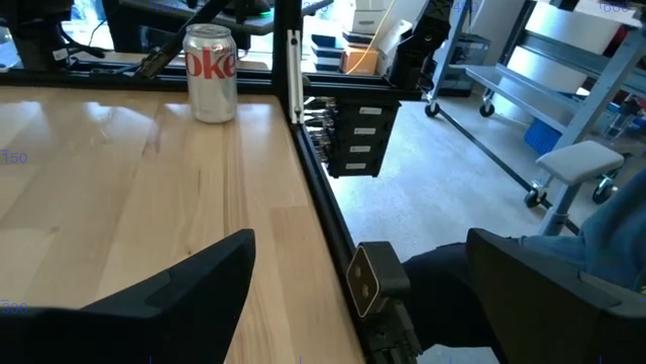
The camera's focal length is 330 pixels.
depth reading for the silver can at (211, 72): 16.6 inches
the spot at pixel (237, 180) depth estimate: 15.0 inches
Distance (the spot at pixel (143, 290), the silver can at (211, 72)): 16.2 inches
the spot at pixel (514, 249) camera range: 3.4 inches
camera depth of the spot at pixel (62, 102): 18.0 inches
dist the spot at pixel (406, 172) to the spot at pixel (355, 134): 52.8 inches
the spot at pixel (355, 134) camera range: 26.1 inches
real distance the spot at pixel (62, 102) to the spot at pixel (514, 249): 22.7 inches
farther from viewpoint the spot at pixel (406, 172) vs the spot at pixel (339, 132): The spot at pixel (406, 172)
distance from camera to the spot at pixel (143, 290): 2.5 inches
